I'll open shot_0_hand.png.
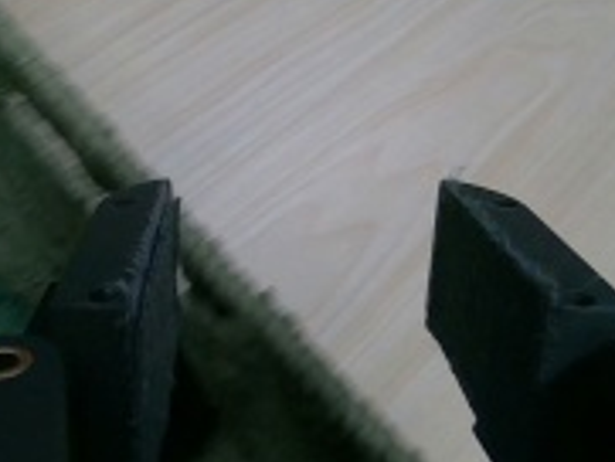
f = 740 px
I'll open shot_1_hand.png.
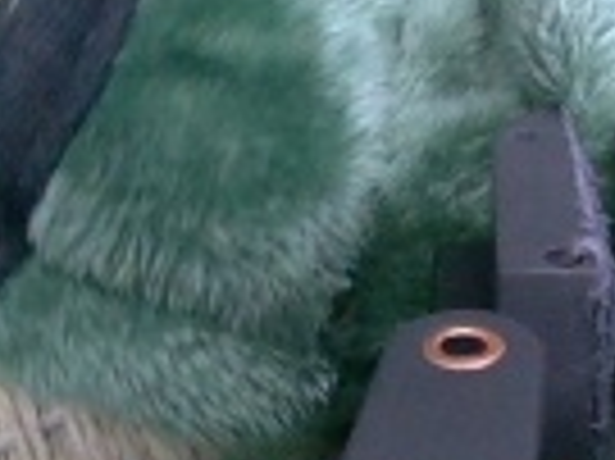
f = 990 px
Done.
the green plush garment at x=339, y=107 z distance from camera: 122 mm
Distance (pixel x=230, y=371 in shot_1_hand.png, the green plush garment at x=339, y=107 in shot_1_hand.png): 34 mm
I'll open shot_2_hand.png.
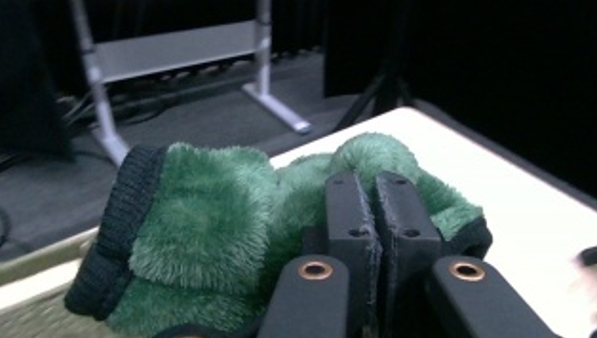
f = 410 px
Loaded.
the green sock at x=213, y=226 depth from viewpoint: 116 mm
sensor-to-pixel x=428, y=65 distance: 1753 mm
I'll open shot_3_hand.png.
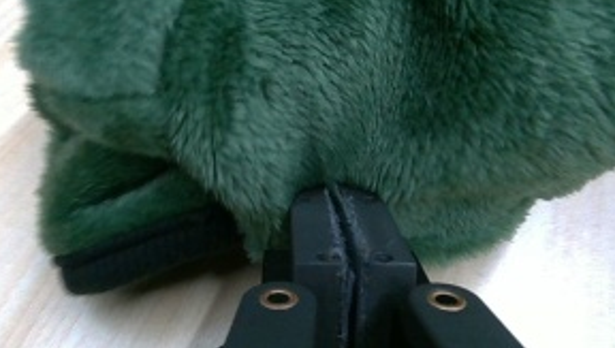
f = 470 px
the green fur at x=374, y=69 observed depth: 96 mm
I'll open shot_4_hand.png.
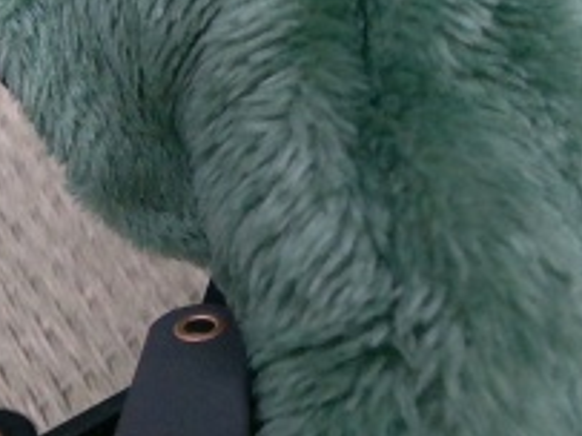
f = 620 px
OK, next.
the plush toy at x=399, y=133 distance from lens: 64 mm
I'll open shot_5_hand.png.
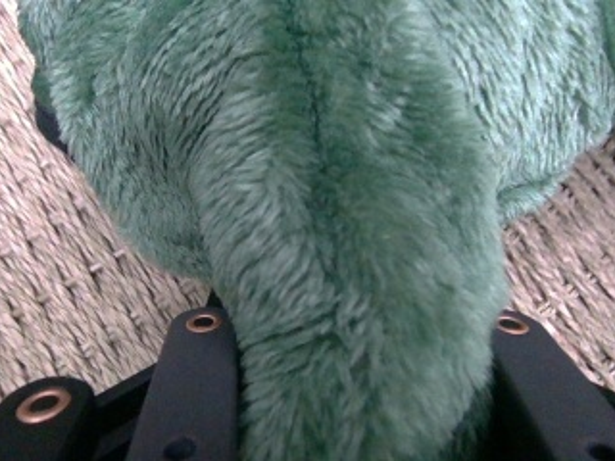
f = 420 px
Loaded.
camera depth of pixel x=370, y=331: 61 mm
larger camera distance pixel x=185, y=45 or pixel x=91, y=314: Pixel x=91, y=314
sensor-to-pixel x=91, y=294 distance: 155 mm
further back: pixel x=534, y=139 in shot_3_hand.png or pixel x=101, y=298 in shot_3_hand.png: Pixel x=101, y=298 in shot_3_hand.png
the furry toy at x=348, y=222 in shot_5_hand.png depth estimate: 64 mm
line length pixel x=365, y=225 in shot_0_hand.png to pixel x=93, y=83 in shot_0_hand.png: 125 mm
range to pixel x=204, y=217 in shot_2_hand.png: 118 mm
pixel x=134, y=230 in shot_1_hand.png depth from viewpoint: 121 mm
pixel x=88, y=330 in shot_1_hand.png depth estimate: 124 mm
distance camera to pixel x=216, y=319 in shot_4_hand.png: 81 mm
